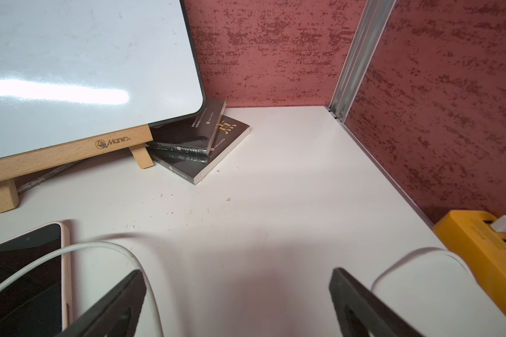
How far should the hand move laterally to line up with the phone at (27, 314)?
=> Something like 0.168 m left.
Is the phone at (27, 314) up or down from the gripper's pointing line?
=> It's down.
